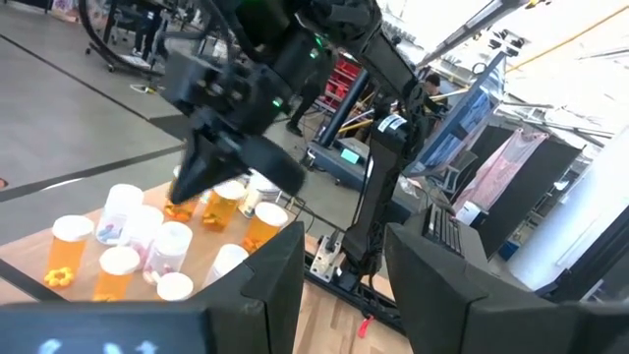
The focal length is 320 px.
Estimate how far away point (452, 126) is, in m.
1.03
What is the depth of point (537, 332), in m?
0.04
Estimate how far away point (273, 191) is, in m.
0.52
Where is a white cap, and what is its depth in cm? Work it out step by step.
Location: (73, 226)
Edge pixels: (73, 215), (73, 241)
Size in pixels = 241 - 215 = 26 px
True size ≈ 2.1 cm
Depth = focal length * true size / size in pixels = 320 * 2.1 / 26 = 25.8 cm
